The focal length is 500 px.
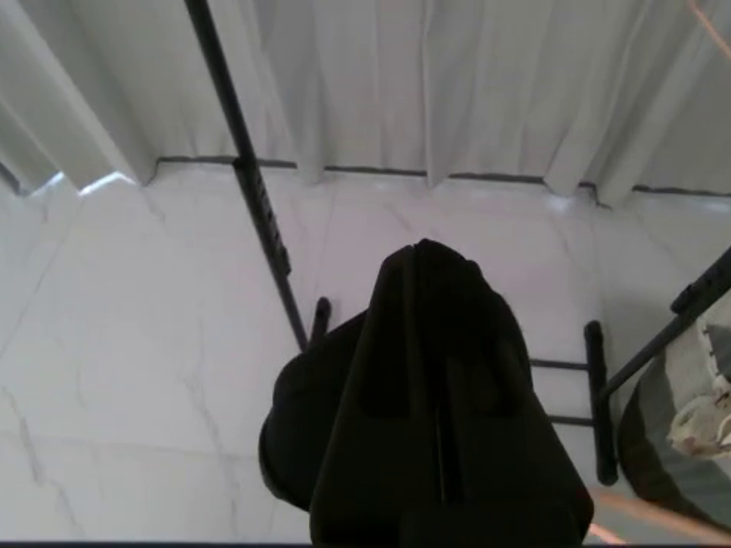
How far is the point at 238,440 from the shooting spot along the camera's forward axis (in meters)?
1.193

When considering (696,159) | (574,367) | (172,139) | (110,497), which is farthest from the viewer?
(172,139)

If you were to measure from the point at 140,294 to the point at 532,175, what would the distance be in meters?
1.237

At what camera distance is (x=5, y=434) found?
1.214m

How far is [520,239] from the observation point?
4.860 feet

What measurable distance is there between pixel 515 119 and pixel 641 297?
0.621 m

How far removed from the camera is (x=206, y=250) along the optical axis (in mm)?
1487

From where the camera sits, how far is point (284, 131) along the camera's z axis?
1.525m

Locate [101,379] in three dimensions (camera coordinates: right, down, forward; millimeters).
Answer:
(-678, 272, 1282)

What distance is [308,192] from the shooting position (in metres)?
1.601

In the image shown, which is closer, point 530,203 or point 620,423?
point 620,423

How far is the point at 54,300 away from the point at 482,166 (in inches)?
52.19

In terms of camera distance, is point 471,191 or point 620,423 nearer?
point 620,423

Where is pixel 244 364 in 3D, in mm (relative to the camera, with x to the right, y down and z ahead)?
(-313, 236, 1295)

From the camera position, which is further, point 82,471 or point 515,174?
point 515,174

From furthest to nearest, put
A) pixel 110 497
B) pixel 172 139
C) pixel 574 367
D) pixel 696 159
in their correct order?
pixel 172 139 → pixel 696 159 → pixel 574 367 → pixel 110 497

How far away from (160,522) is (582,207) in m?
1.436

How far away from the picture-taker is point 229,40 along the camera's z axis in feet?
4.235

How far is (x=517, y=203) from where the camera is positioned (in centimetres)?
155.4

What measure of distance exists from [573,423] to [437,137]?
858 mm

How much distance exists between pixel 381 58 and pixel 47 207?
113.6 cm

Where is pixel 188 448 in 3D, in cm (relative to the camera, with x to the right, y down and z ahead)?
(-42.2, 41.6, 118.5)

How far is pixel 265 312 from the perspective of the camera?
1372 mm
